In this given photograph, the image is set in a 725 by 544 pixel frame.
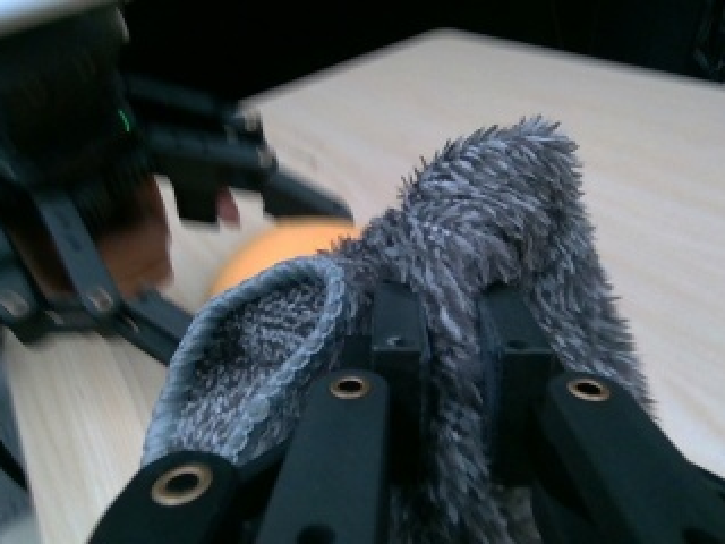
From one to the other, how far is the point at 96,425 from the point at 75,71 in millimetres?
176

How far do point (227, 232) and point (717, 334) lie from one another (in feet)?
1.057

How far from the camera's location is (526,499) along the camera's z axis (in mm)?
79

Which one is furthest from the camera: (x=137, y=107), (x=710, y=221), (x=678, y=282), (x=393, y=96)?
(x=393, y=96)

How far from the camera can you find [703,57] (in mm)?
1362

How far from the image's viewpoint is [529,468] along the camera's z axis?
0.074m

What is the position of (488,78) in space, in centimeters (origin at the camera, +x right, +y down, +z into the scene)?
(14.1, -21.7, 54.2)

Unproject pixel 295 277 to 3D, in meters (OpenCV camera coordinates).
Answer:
(-0.013, 0.001, 0.097)

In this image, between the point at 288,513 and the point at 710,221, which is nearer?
the point at 288,513

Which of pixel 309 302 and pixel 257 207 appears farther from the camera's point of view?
pixel 257 207

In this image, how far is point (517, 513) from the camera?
0.079 metres

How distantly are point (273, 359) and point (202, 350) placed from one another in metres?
0.015

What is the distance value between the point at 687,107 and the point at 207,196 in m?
0.430

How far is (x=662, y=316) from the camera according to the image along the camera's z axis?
25.2cm

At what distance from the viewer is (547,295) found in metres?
0.099

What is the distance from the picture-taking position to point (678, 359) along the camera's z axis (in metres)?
0.231

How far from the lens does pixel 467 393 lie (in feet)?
0.265

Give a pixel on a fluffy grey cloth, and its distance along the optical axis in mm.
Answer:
(501,193), 95 mm
